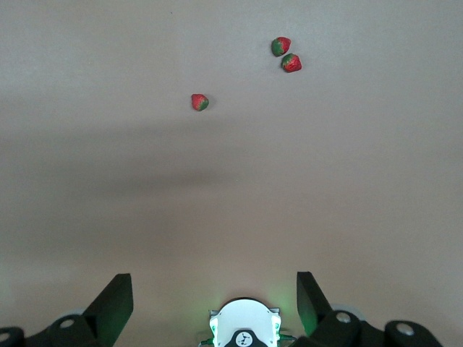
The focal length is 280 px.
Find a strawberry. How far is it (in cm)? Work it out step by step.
Pixel: (280, 45)
Edge pixels: (281, 37), (281, 55)
Size in pixels = 55 - 37 = 18 px
Physical size ~ 3.2 cm
Distance = focal length * physical size / size in pixels = 280 * 3.2 / 18 = 49.8 cm
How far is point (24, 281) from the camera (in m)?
0.735
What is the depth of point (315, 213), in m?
0.650
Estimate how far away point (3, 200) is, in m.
0.661
